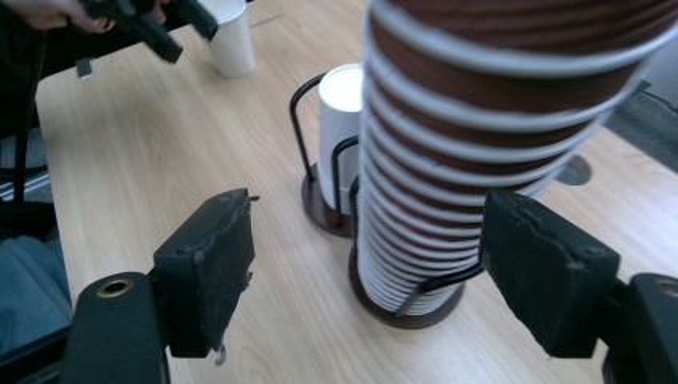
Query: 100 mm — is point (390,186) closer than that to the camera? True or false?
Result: False
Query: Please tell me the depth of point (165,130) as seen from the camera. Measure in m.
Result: 0.452 m
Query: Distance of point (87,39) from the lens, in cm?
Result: 55.4 cm
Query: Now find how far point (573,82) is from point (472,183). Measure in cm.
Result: 4.9 cm
